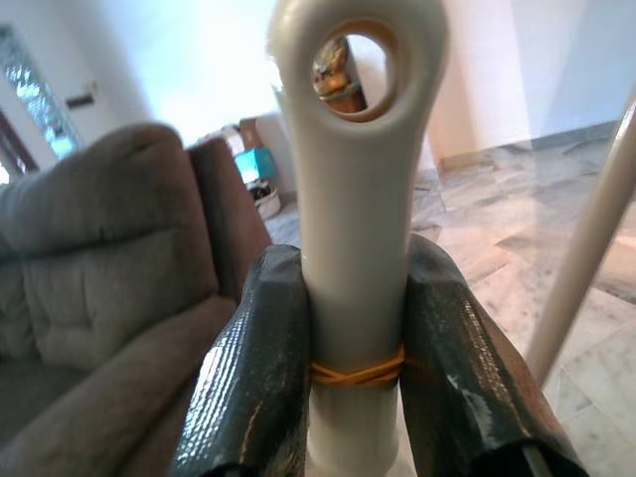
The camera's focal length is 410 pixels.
Which has more distance from the camera: the surface at (618,286) or the surface at (567,385)?
surface at (618,286)
Say how far the surface at (283,287) is from the surface at (316,183). Use centimeters. Number only.
1.9
Say which is more distant from the camera: the surface at (394,432) or the surface at (316,183).
surface at (394,432)
Tell me the distance from the viewpoint to the surface at (324,260). Use centimeters. Number only.
7.1
Work out how far the surface at (327,394) is from the camera's viewpoint. Use centimeters. Number only.
8.2
How far is the surface at (283,287) from me, looking through this camera? Use centimeters. Number only.
7.0
